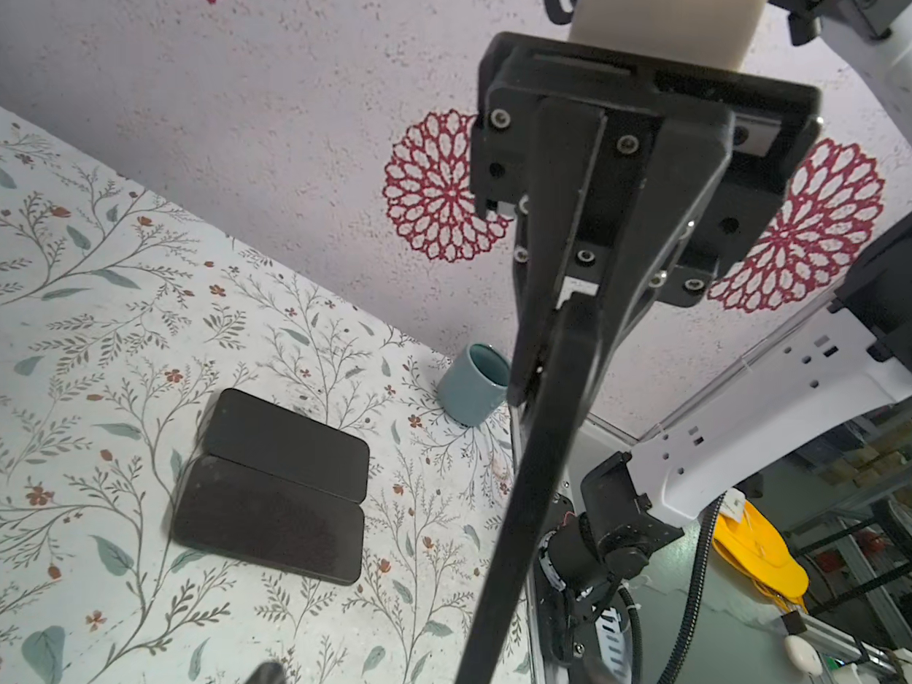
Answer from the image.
(1) Would the blue cup lead if the blue cup and the black phone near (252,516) got reeled in toward the camera together? Answer in JSON.
Solution: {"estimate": "no"}
(2) Would the black phone have to move leftward in the picture to reach its centre? Answer in JSON.
Solution: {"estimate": "no"}
(3) From the viewpoint of someone standing in front of the camera but facing toward the lens, on which side, right or left, does the blue cup sit relative to the black phone? Answer in JSON.
Solution: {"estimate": "left"}
(4) Does a band rising from the image's bottom edge touch the black phone before it touches the blue cup? Answer in JSON.
Solution: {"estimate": "yes"}
(5) Which of the blue cup or the black phone would a ball rolled straight from the camera at constant speed hit first, if aimed at each in turn? Answer in JSON.
Solution: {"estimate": "the black phone"}
